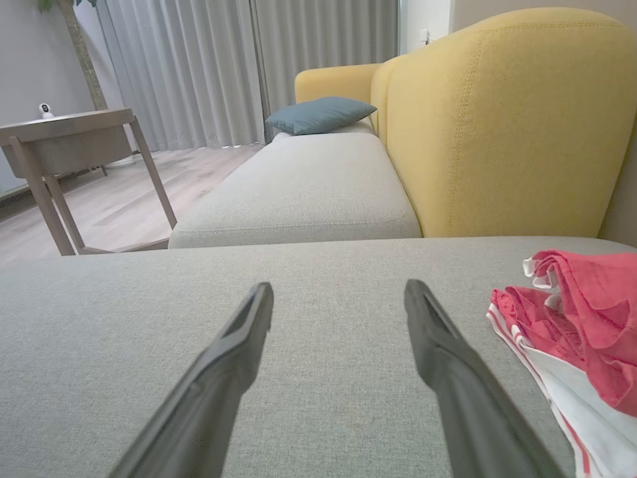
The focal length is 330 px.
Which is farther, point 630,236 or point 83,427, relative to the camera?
point 630,236

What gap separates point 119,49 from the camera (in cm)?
359.5

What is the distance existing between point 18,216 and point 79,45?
68.85 inches

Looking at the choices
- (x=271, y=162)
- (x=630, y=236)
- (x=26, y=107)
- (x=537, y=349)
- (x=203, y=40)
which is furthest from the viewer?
(x=203, y=40)

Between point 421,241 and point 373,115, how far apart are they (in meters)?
1.68

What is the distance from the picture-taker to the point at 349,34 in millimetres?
3355

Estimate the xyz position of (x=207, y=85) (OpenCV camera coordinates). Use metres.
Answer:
(-1.180, -1.625, 3.655)

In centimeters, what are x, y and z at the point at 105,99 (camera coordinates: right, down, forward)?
(-202.4, -132.2, 326.3)

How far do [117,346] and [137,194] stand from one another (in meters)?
2.32

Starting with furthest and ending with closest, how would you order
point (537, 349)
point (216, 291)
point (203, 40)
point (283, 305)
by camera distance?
point (203, 40), point (216, 291), point (283, 305), point (537, 349)

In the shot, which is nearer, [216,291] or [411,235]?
[216,291]

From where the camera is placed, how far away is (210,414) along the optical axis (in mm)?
64

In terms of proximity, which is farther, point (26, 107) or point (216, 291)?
point (26, 107)

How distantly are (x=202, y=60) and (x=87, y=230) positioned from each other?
2.52 m

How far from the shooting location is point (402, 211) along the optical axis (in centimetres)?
70.5

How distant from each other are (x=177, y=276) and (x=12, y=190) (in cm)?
248.3

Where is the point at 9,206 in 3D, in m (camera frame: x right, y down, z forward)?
(-2.234, -0.238, 2.412)

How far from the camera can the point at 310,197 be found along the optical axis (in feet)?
2.47

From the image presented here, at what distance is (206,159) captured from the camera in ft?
10.81

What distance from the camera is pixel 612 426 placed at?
18.6 cm

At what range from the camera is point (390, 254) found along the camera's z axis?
438 millimetres

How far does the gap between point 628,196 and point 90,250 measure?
68.87 inches

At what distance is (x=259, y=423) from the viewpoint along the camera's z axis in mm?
229
